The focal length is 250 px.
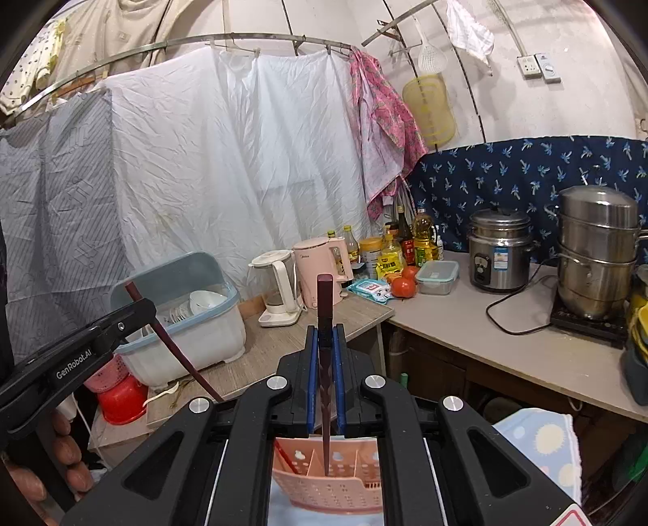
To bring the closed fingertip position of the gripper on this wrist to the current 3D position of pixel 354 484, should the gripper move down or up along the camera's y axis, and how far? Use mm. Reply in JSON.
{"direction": "down", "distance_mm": 225}

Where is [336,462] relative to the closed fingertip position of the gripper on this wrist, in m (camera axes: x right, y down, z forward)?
(0.015, 0.253, 0.174)

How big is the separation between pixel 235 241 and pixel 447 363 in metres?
0.88

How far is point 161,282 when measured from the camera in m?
0.67

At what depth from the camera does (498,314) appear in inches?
24.71

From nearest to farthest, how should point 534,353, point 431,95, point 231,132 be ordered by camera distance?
1. point 534,353
2. point 231,132
3. point 431,95

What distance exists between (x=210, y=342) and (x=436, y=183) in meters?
1.17

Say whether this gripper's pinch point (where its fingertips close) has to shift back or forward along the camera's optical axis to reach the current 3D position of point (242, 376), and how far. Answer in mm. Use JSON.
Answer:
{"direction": "forward", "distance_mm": 471}

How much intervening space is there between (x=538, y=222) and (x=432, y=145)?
66.3 cm

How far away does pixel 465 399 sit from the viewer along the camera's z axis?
750 mm

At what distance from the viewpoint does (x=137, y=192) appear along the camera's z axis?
0.64 metres

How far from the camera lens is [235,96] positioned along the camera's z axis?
29.17 inches

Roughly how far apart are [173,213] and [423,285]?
2.993 feet

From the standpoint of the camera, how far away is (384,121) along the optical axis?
101.5 centimetres

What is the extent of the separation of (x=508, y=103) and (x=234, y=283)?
138.2cm

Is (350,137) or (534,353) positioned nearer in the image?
(534,353)

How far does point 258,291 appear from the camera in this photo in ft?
3.16

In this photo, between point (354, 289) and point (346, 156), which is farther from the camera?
point (346, 156)

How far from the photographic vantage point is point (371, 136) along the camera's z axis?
3.526 feet

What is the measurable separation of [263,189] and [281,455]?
34.27 inches

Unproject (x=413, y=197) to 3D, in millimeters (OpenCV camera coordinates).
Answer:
(467, -399, 1243)

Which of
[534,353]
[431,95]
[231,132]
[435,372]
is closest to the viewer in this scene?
[534,353]

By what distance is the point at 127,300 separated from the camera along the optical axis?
594mm

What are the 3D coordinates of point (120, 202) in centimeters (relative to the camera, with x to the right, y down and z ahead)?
(-69.5, -23.8, 61.8)

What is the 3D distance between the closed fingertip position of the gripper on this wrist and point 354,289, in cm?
83.8

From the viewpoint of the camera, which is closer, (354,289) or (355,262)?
(354,289)

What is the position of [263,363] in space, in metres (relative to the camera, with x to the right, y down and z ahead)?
(-0.172, 0.252, 0.645)
